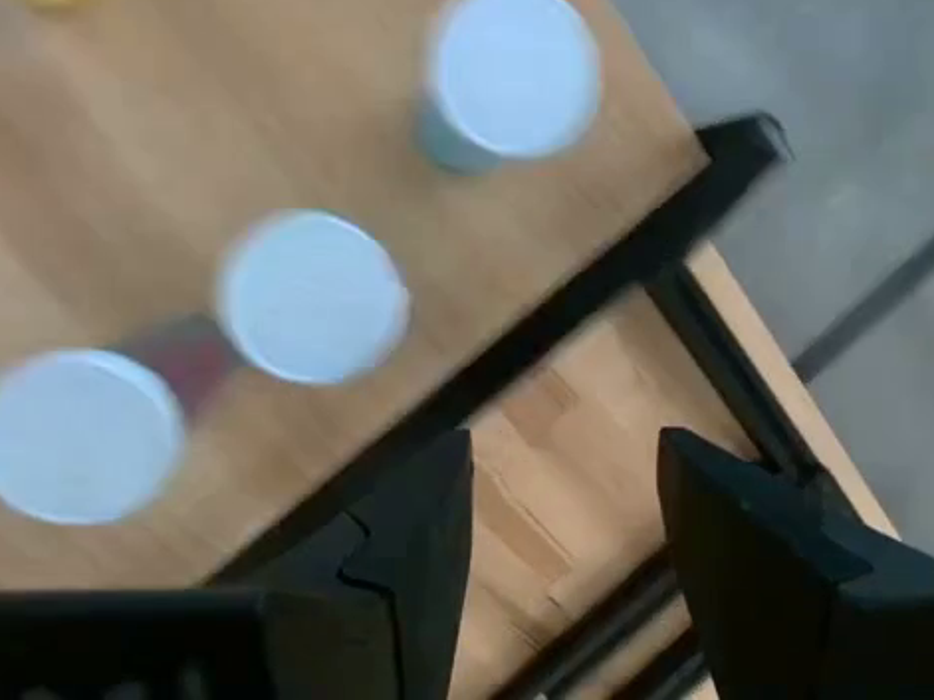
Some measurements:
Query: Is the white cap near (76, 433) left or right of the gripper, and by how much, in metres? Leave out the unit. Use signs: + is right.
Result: -0.076
